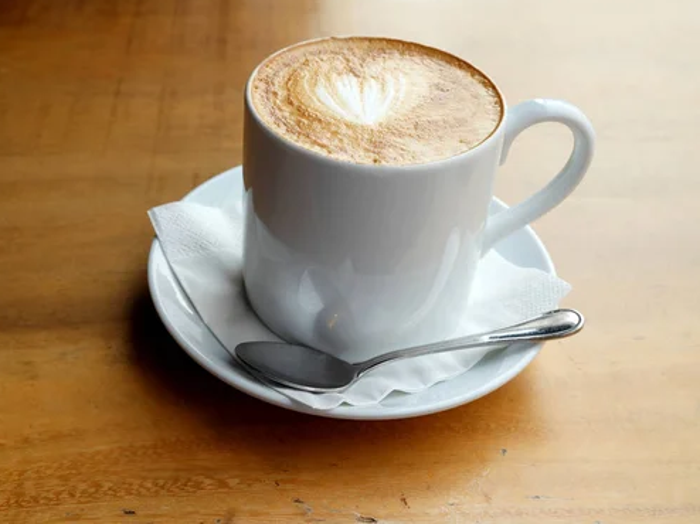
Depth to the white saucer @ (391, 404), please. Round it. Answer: The white saucer @ (391, 404) appears at a camera distance of 42 centimeters.
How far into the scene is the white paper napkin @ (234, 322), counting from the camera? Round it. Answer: The depth of the white paper napkin @ (234, 322) is 46 centimeters.
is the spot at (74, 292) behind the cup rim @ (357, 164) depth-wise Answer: Yep
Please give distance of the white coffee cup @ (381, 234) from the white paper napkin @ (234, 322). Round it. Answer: The white coffee cup @ (381, 234) and the white paper napkin @ (234, 322) are 7 centimeters apart.
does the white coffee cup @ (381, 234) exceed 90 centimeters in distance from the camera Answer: Nope
